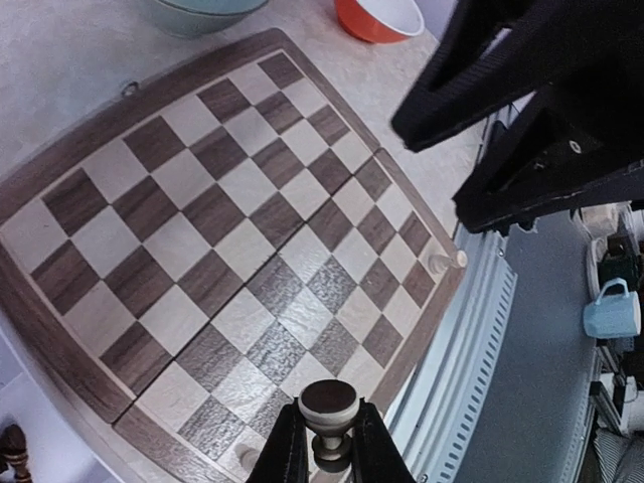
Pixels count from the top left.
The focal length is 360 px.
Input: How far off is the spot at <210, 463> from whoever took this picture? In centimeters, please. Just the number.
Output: 17.1
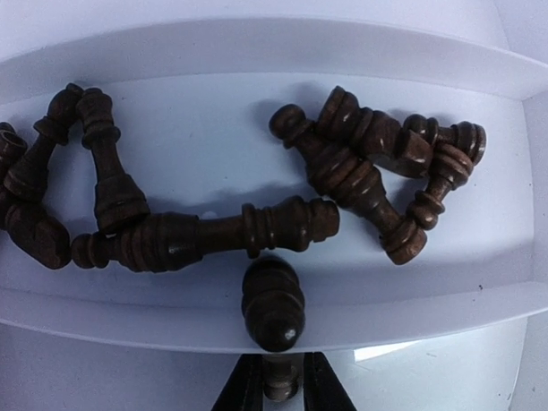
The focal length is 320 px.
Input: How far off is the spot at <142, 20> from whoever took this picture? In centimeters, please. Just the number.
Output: 10.0
